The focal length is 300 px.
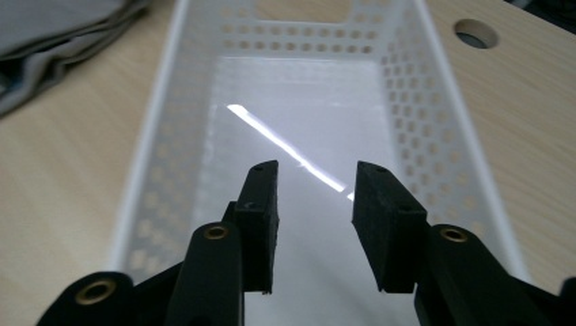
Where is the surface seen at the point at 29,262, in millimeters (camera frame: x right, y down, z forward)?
(-162, 63, 184)

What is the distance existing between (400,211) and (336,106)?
198mm

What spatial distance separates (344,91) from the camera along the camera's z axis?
26.8cm

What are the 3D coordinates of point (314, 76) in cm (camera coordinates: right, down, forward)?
(2.5, -8.0, 27.5)

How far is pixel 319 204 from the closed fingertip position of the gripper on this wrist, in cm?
10.6

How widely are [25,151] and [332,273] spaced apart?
0.794 feet

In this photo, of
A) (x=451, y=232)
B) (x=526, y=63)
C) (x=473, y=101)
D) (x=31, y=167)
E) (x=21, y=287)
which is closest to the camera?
(x=451, y=232)

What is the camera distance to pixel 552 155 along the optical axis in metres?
0.248

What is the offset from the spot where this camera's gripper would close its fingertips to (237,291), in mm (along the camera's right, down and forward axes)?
(-18, 17, -59)

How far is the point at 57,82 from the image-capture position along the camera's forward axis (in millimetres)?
252

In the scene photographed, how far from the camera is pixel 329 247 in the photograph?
20.1cm

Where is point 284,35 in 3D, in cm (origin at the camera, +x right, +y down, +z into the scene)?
(-0.3, -11.9, 27.6)

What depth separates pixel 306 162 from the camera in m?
0.231

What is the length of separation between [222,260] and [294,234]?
146mm

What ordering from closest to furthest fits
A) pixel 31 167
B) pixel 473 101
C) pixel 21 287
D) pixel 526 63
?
1. pixel 21 287
2. pixel 31 167
3. pixel 473 101
4. pixel 526 63

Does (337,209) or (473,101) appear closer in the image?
(337,209)

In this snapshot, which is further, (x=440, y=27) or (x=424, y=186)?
(x=440, y=27)

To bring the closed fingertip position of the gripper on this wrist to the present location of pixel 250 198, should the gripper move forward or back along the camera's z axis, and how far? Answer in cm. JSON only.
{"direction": "back", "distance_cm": 3.3}

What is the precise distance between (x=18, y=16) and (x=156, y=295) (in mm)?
300

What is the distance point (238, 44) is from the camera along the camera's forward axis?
277mm

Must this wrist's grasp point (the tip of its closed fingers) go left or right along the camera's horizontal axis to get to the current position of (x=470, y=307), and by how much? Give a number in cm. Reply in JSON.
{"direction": "right", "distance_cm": 2.1}

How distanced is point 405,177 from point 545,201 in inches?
4.35

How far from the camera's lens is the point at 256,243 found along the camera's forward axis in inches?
2.95

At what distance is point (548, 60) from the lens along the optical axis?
30.6 cm

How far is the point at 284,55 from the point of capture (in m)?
0.284

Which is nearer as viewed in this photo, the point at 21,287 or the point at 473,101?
the point at 21,287

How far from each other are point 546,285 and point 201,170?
0.824 feet
